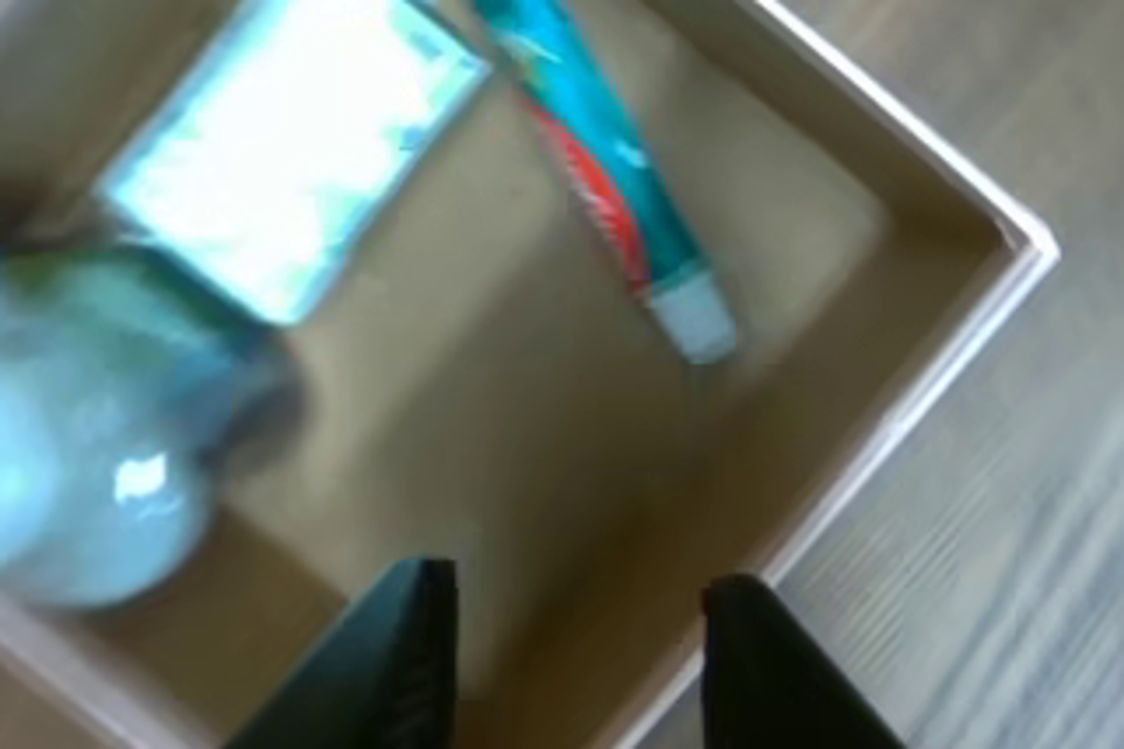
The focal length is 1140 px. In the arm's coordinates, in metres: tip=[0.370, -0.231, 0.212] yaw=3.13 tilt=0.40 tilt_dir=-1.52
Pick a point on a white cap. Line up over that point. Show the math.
White cap: at (688, 309)
Going straight down, the gripper lands at: (587, 295)
Gap right in the picture ≈ 0.026 m
Gap up in the picture ≈ -0.002 m
Picture right, in the arm's axes = (cos(yaw), sin(yaw)) = (cos(3.13), sin(3.13)) = (-1.000, 0.012)
Picture up, in the arm's axes = (-sin(yaw), cos(yaw)) = (-0.012, -1.000)
Move = gap right × picture right + gap up × picture up = 0.026 × (-1.000, 0.012) + (-0.002) × (-0.012, -1.000) = (-0.026, 0.002) m
Goal = tip + move = (0.370, -0.231) + (-0.026, 0.002) = (0.344, -0.229) m
Length of the move = √((-0.026)² + 0.002²) = 0.026 m
Already lined up (within 0.02 m)? 0.026 ≥ 0.02, so no
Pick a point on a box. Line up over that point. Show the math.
Box: at (516, 442)
Going straight down, the gripper lands at: (587, 295)
Gap right in the picture ≈ -0.020 m
Gap up in the picture ≈ -0.042 m
Picture right, in the arm's axes = (cos(yaw), sin(yaw)) = (cos(3.13), sin(3.13)) = (-1.000, 0.012)
Picture up, in the arm's axes = (-sin(yaw), cos(yaw)) = (-0.012, -1.000)
Move = gap right × picture right + gap up × picture up = -0.020 × (-1.000, 0.012) + (-0.042) × (-0.012, -1.000) = (0.021, 0.042) m
Goal = tip + move = (0.370, -0.231) + (0.021, 0.042) = (0.391, -0.189) m
Length of the move = √(0.021² + 0.042²) = 0.047 m
Already lined up (within 0.02 m)? 0.047 ≥ 0.02, so no
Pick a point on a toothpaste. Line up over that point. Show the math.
Toothpaste: at (586, 124)
Going straight down, the gripper lands at: (587, 295)
Gap right in the picture ≈ -0.002 m
Gap up in the picture ≈ 0.046 m
Picture right, in the arm's axes = (cos(yaw), sin(yaw)) = (cos(3.13), sin(3.13)) = (-1.000, 0.012)
Picture up, in the arm's axes = (-sin(yaw), cos(yaw)) = (-0.012, -1.000)
Move = gap right × picture right + gap up × picture up = -0.002 × (-1.000, 0.012) + 0.046 × (-0.012, -1.000) = (0.001, -0.046) m
Goal = tip + move = (0.370, -0.231) + (0.001, -0.046) = (0.371, -0.277) m
Length of the move = √(0.001² + (-0.046)²) = 0.046 m
Already lined up (within 0.02 m)? 0.046 ≥ 0.02, so no
